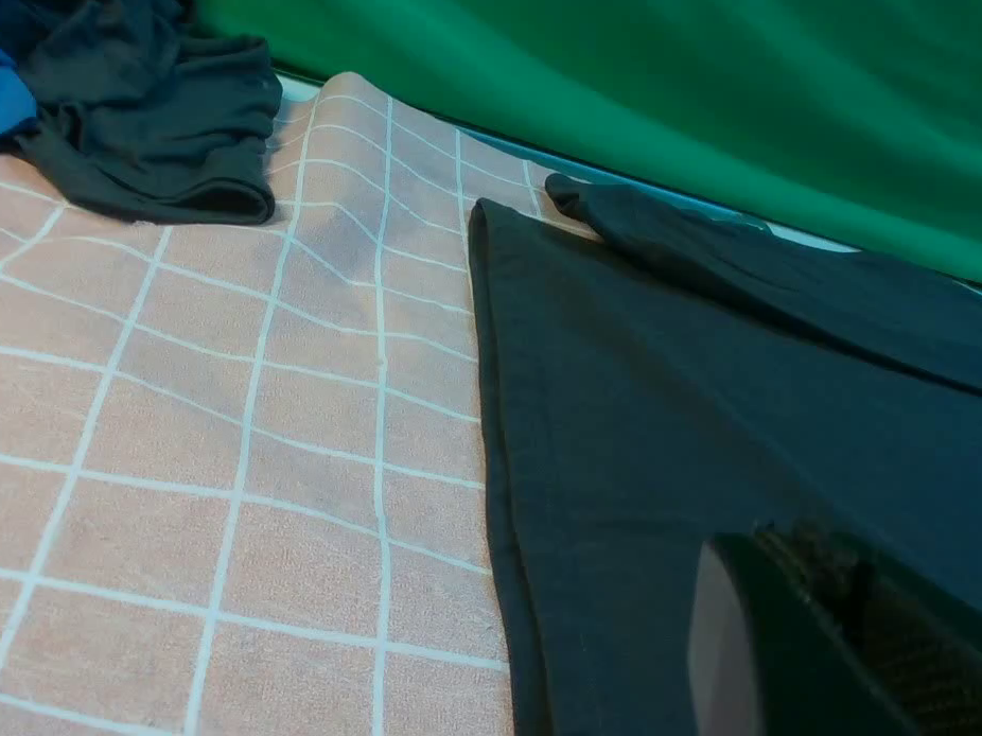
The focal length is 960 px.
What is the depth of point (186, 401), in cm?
34.6
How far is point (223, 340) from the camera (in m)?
0.385
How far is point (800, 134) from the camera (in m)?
0.641
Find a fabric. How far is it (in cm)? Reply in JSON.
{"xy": [157, 98], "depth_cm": 53.0}
